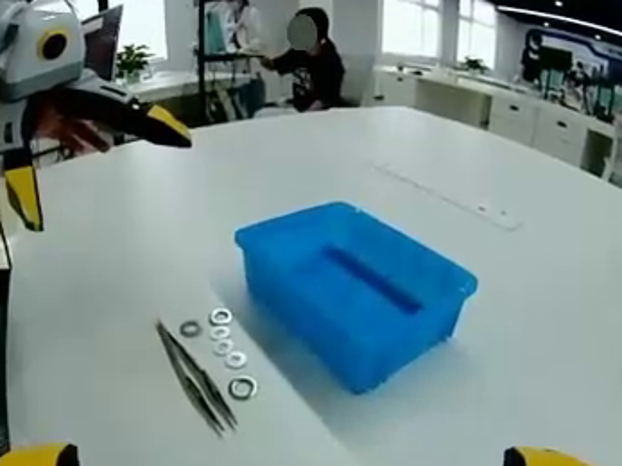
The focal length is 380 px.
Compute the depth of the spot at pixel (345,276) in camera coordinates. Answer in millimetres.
About 347 millimetres.
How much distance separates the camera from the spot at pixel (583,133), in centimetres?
The depth is 191 centimetres.
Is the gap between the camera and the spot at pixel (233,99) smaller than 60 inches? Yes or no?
No.
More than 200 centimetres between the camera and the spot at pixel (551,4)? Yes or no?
Yes.
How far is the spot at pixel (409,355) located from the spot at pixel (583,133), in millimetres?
The distance is about 2470 millimetres.
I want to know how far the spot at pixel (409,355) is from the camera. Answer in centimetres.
Looks like 25 centimetres.
